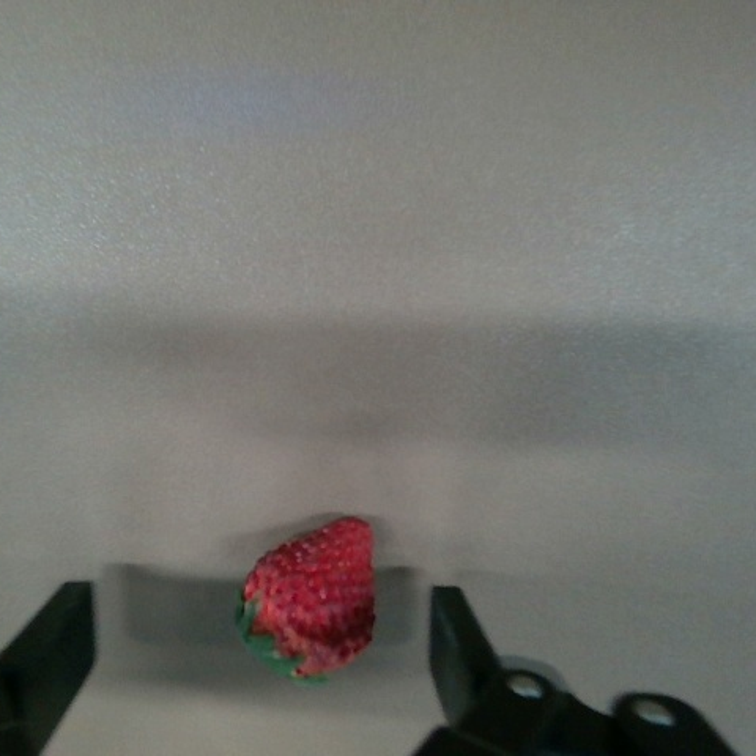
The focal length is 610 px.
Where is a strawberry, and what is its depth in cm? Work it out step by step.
Pixel: (309, 597)
Opposite edges: (291, 539), (348, 662)
Size in the image = sqrt((348 - 291)**2 + (662 - 539)**2) = 136 px
Actual size ~ 2.9 cm
Distance = focal length * actual size / size in the image = 610 * 2.9 / 136 = 13.0 cm
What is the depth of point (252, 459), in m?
0.15
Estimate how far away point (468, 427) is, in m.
0.15
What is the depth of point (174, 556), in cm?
15.4
